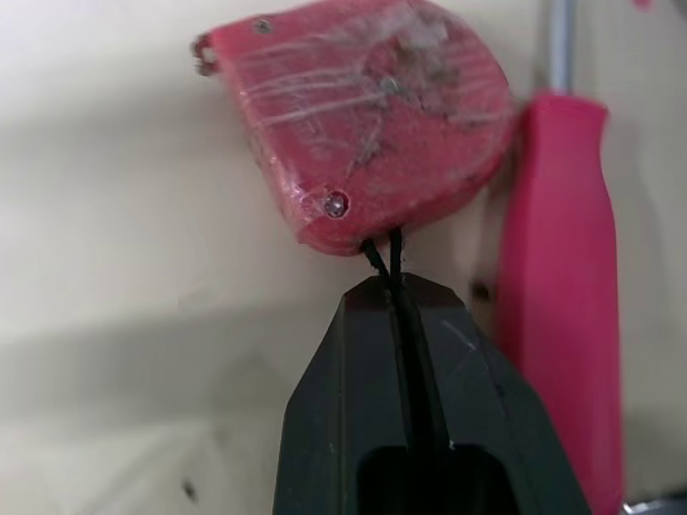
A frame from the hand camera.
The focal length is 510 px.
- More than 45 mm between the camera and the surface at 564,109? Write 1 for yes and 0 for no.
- 1
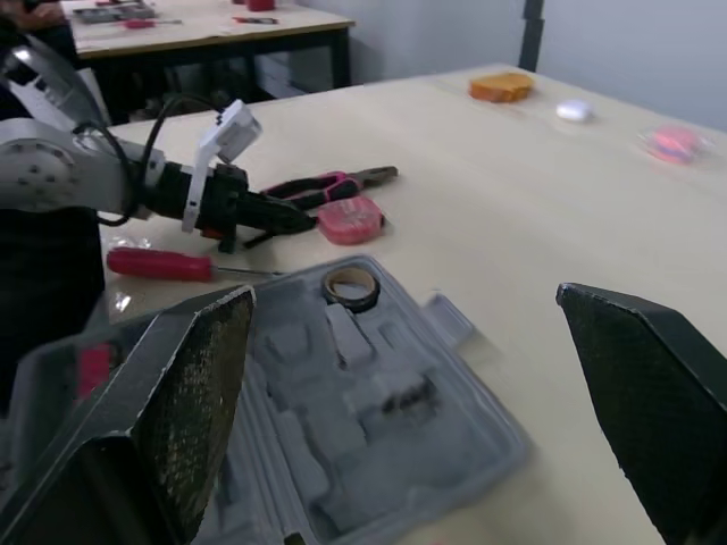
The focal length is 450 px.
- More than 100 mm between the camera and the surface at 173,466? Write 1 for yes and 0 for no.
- 0
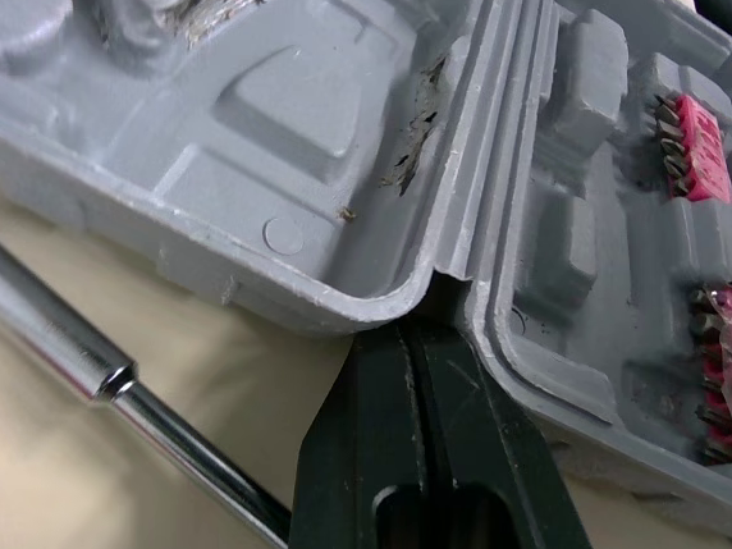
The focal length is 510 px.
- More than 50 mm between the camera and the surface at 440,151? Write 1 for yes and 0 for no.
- 1
